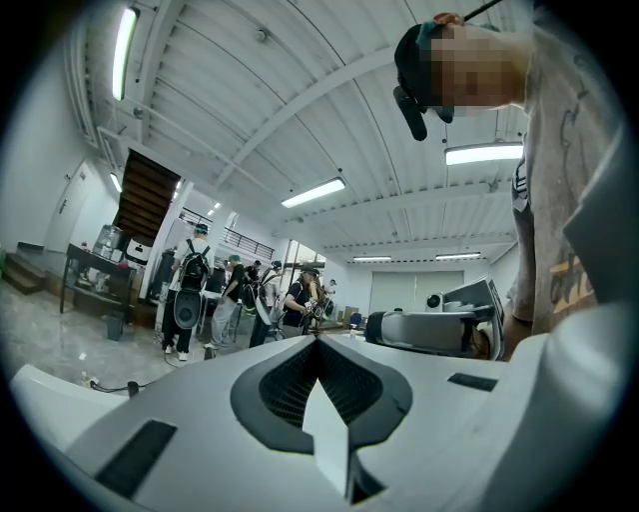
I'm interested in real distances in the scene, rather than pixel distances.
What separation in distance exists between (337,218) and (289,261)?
314.8 centimetres

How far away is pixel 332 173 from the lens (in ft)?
6.749

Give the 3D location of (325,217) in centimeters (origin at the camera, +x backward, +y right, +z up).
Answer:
(-302.0, 11.8, 76.5)

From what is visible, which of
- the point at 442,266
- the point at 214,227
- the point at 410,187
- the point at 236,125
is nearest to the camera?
the point at 236,125

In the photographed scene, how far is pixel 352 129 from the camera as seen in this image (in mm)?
1360

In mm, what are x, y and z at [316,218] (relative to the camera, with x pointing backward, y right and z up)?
(-3187, -91, 786)

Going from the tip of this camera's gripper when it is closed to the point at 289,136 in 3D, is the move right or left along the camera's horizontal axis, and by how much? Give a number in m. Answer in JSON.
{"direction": "left", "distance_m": 0.391}

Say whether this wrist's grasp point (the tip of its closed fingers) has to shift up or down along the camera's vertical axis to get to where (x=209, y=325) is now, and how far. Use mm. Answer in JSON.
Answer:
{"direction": "down", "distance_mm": 1378}

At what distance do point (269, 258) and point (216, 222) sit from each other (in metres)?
3.208

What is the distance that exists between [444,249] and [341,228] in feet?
10.155

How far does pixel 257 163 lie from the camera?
2.028 metres

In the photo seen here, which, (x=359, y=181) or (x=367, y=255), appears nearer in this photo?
(x=359, y=181)

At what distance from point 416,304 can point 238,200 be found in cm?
588.9

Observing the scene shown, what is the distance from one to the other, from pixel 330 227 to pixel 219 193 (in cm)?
257.6

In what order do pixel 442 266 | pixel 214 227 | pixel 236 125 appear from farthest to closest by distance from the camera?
pixel 442 266 → pixel 214 227 → pixel 236 125

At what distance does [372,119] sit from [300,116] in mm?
777

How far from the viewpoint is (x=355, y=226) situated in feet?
11.286

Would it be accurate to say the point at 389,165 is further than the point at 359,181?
No

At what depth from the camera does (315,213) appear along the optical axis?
3.203m

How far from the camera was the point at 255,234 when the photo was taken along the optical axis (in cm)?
529.1

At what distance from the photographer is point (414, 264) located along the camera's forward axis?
14.982 feet

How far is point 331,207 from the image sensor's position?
113.82 inches

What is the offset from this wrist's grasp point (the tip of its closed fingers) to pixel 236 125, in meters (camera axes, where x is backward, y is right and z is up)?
(-1.280, -1.060, 1.675)

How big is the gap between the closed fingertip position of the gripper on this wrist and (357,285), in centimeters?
521.6

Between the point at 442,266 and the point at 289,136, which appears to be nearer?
the point at 289,136

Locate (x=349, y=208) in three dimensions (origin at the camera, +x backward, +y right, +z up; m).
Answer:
(-2.692, 0.551, 0.860)

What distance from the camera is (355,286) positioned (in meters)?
5.077
